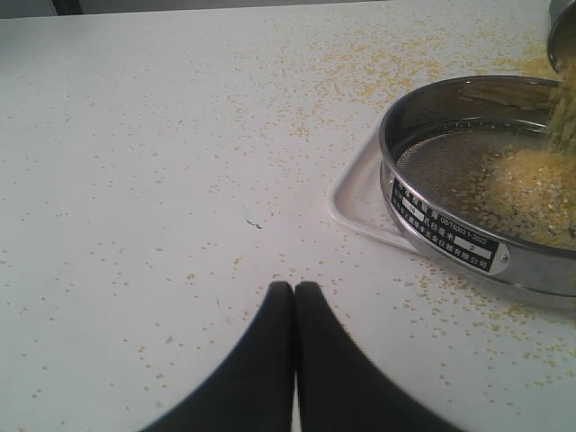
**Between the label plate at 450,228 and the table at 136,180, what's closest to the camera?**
the label plate

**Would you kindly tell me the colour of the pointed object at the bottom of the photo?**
It is black.

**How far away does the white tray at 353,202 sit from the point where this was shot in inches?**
13.3 inches

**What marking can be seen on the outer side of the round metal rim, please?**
A label with printed characters

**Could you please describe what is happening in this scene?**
Yellowish grains are being poured from a metal container at the upper right into a round metal sieve. The sieve rests over a pale tray on a white table, and loose grains are scattered across the surface. A dark, pointed gripper reaches in from the bottom of the view.

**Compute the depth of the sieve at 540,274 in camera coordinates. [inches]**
9.3 inches

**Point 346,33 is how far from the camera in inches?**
22.2 inches

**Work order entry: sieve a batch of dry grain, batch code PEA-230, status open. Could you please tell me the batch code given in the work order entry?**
The batch code is PEA-230.

